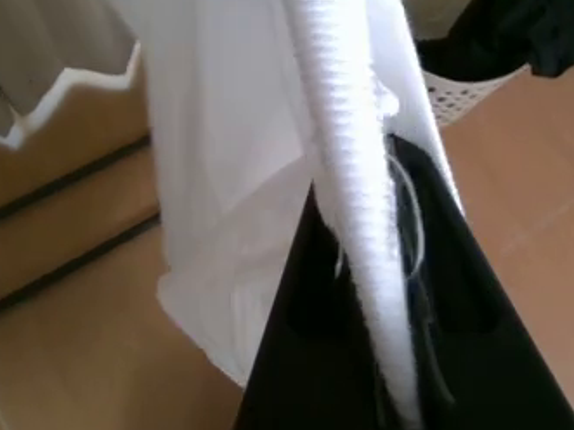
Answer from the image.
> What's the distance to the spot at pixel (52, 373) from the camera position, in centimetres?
110.2 centimetres.
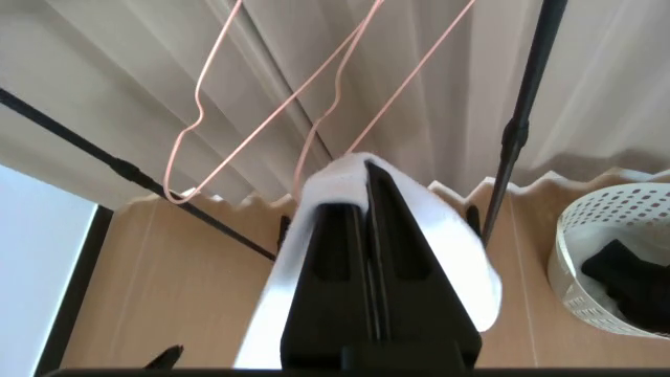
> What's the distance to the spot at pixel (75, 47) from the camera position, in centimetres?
78.1 centimetres.
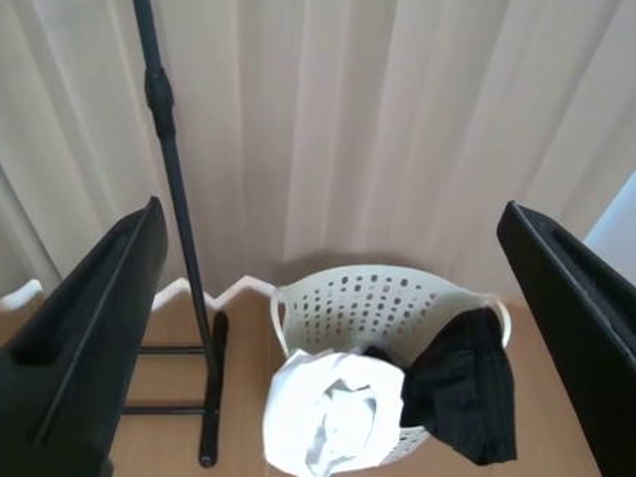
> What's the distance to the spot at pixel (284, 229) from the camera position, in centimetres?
116.9 centimetres.
